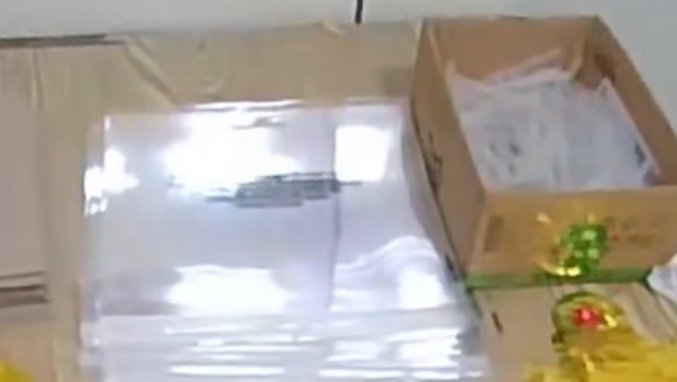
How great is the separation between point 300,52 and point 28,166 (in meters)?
0.24

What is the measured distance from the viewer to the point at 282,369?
619 millimetres

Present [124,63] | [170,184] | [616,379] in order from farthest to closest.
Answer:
[124,63] > [170,184] > [616,379]

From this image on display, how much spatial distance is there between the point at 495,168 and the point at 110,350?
26.3 cm

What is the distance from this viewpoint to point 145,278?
66.0 cm

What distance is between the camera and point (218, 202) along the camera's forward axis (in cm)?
71.4

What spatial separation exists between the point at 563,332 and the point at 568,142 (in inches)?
5.16

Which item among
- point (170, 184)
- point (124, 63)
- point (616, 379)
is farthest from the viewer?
point (124, 63)

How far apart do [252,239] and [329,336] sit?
0.292ft

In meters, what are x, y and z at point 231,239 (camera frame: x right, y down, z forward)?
(-0.063, 0.029, 0.695)

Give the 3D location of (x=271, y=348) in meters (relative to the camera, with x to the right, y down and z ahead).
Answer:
(-0.036, 0.084, 0.630)

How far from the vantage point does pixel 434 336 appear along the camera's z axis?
2.114 feet

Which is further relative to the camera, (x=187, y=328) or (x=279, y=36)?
(x=279, y=36)

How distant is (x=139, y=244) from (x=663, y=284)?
0.30 m

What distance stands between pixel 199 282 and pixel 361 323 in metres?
0.10

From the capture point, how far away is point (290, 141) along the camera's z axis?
2.504ft

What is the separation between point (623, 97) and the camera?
75.4cm

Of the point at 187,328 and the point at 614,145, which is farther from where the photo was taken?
the point at 614,145

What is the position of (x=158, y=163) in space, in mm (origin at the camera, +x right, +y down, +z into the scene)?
(-111, -17, 727)

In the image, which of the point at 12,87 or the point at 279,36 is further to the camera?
the point at 279,36

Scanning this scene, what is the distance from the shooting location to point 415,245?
2.312 ft

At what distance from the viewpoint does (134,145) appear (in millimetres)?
737

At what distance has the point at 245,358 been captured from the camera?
2.045 feet
